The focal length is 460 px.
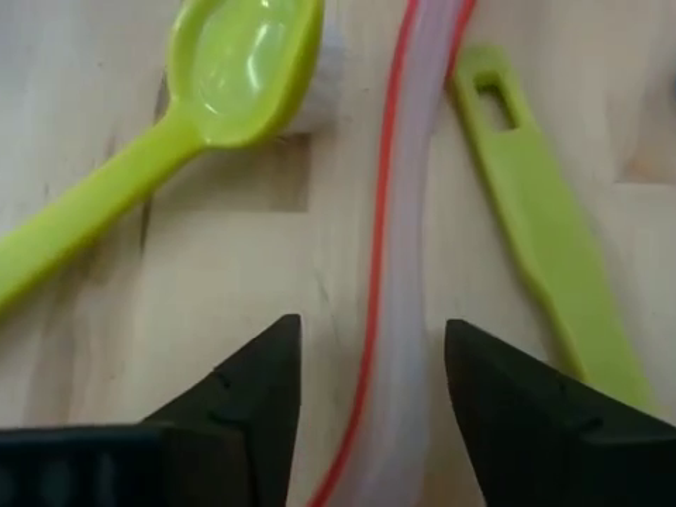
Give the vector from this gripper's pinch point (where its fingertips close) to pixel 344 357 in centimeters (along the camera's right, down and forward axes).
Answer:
(-0.8, 0.6, 0.4)

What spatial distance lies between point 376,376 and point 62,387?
0.08 metres

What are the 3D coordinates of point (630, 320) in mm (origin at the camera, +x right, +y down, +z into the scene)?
(75, 17, 117)

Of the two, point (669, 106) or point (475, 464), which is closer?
point (475, 464)

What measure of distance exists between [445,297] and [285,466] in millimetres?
58

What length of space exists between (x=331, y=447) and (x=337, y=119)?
0.09m

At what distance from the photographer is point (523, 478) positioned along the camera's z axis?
2.77 inches

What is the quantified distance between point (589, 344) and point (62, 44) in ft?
0.59

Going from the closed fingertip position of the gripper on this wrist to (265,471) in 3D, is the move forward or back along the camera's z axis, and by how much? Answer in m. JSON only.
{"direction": "back", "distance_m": 0.039}

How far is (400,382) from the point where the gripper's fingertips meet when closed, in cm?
1.2

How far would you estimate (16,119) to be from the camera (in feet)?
0.46

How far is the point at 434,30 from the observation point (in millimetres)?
138

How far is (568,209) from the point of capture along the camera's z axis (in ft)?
0.40

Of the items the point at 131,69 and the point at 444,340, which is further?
the point at 131,69

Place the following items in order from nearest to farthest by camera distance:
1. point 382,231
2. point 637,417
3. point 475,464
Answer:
point 637,417
point 475,464
point 382,231

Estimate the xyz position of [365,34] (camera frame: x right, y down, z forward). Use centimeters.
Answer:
(0.9, -7.0, 14.5)

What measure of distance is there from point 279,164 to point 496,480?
0.09 metres

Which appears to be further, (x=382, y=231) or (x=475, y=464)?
(x=382, y=231)

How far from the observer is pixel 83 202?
115 mm

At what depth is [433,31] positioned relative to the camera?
0.14 metres

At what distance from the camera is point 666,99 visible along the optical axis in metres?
0.14

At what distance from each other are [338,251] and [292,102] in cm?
4.0

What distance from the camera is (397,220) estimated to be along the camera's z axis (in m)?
0.12

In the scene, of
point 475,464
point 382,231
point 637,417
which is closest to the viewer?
point 637,417

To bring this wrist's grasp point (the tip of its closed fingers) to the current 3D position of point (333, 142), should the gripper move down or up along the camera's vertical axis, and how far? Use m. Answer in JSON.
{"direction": "up", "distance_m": 0.052}

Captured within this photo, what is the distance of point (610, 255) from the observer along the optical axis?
0.12 m

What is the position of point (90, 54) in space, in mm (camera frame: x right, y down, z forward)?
(-80, -65, 147)
